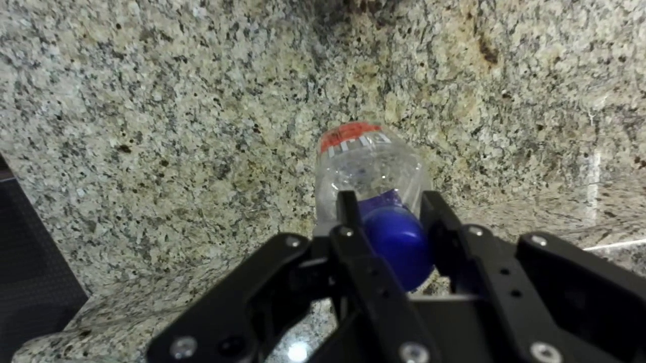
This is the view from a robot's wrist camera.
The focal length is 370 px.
Estimate the distance from the camera to point column 73, row 253. [cm]
44 centimeters
Estimate the camera's range to point column 531, row 217. [cm]
38 centimeters
camera to point column 217, row 329 distance pls
[cm]
8 centimeters
Report the depth value at point column 210, row 93. [cm]
37 centimeters
Taking depth into account, what's the distance between point column 422, row 82 and point column 216, row 332 (cm)?
34 centimeters
Which is the far one, point column 216, row 332 or point column 169, row 130?
point column 169, row 130
